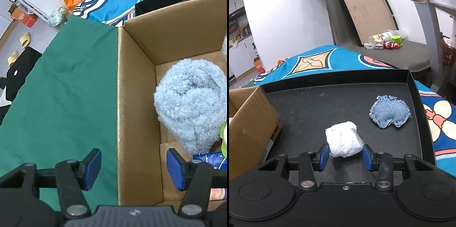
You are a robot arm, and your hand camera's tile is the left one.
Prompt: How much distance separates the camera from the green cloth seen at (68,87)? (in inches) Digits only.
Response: 14.1

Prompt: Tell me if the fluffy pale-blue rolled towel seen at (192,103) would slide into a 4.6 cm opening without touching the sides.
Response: no

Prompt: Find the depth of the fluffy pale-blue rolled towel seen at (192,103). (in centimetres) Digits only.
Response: 15.5

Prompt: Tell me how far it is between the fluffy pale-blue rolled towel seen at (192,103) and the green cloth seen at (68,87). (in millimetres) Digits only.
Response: 267

